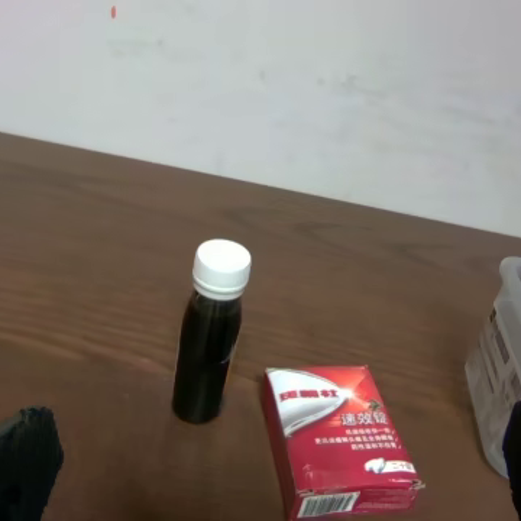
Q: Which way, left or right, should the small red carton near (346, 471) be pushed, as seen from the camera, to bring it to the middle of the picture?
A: left
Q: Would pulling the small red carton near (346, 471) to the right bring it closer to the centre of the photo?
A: no
